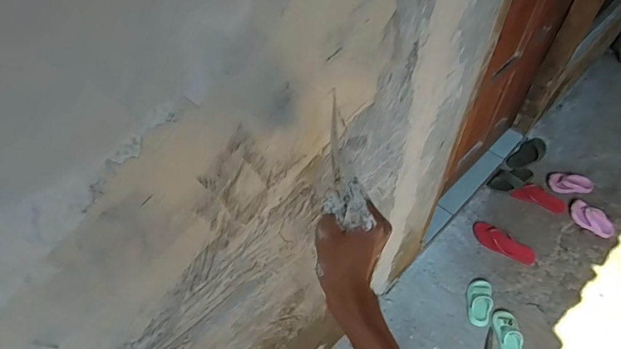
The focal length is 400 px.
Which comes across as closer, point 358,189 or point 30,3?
point 30,3

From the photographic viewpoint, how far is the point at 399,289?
153.5 cm

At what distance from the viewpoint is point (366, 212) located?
37.0cm

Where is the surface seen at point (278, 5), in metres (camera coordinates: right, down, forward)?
(-0.028, -0.144, 0.342)

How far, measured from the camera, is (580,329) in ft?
4.86

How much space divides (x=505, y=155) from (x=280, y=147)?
5.499ft

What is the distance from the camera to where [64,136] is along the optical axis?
0.27m

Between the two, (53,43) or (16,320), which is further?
(16,320)

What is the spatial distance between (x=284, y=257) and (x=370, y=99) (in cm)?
28.6

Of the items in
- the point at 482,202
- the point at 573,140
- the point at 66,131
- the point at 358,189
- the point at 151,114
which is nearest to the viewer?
the point at 66,131

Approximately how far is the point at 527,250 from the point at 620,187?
1.893 feet

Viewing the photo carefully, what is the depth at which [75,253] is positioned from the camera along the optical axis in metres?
0.34

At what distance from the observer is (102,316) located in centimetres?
41.8

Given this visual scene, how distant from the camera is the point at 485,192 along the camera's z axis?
1748 millimetres

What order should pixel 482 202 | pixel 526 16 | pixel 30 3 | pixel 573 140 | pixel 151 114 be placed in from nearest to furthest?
pixel 30 3, pixel 151 114, pixel 526 16, pixel 482 202, pixel 573 140

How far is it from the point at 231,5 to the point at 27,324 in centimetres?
32.5

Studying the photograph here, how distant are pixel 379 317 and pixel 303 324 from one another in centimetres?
61.6

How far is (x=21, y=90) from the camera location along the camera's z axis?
241 mm

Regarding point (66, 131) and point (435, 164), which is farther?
point (435, 164)

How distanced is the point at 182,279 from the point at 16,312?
0.581ft

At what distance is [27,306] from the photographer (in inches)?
13.38

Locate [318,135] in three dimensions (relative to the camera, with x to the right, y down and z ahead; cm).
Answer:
(1.0, -5.0, 51.5)

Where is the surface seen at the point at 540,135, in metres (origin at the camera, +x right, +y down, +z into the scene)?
(1.125, -0.191, 1.963)
